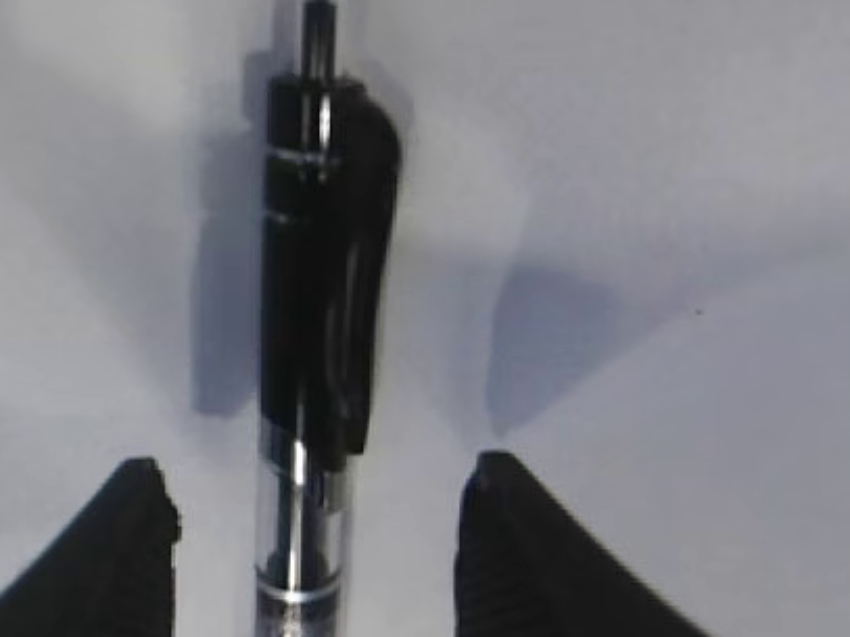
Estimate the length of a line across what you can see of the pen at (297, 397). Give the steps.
Physical span ≈ 1.4 cm
Edge pixels: (259, 396), (369, 400)
Apparent span = √((369 − 259)² + (400 − 396)²) = 110 px
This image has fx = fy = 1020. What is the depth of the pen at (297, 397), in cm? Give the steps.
Distance = focal length × physical span / apparent span = 1020 × 1.4 / 110 = 13.0 cm
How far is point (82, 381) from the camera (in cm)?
13.8
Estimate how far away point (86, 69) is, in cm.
12.4
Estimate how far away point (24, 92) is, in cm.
12.6
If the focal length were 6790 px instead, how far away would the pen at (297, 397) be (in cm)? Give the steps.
Distance = focal length × physical span / apparent span = 6790 × 1.4 / 110 = 86.4 cm
